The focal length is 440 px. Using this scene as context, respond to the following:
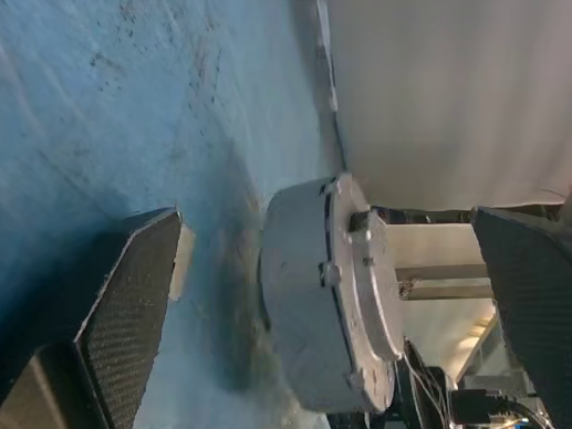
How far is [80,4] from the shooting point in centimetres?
9.0

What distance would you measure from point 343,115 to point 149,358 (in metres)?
0.733

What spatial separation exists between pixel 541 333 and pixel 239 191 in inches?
5.18

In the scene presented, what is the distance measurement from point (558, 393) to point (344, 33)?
641 millimetres

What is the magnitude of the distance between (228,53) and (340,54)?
20.87 inches

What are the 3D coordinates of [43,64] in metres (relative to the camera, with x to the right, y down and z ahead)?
(-0.046, -0.028, 0.080)

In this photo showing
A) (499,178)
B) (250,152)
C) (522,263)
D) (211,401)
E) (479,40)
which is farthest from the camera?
(499,178)

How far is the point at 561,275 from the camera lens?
0.072 meters

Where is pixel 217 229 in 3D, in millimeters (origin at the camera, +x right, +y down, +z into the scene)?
(-25, 5, 160)

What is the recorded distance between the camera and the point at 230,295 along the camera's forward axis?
16.7 centimetres

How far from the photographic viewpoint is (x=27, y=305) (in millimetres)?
75

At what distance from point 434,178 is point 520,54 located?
29.6cm

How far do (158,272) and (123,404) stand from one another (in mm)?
25

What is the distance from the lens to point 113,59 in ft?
0.331

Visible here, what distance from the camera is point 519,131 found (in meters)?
0.737

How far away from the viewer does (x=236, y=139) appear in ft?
0.613

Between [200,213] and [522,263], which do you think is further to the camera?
[200,213]

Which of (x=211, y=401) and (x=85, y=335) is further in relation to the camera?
(x=211, y=401)

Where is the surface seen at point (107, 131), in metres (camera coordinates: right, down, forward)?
(-0.041, -0.019, 0.097)

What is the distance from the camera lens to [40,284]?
0.256 feet

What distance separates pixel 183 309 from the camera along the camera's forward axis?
0.128 metres

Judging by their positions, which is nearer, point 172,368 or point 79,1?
point 79,1

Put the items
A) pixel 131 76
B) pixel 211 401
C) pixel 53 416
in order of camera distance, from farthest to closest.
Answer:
pixel 211 401 → pixel 131 76 → pixel 53 416
